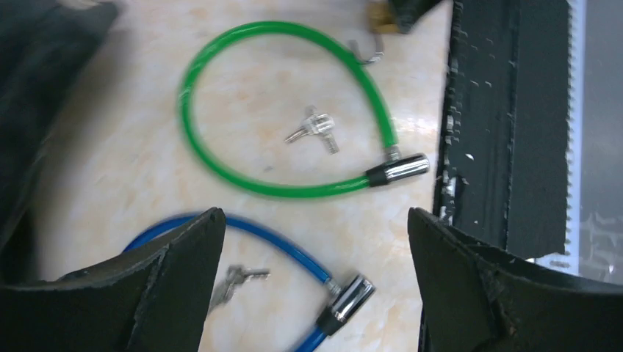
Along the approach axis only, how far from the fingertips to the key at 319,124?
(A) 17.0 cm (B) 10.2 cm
(A) 17.0 cm

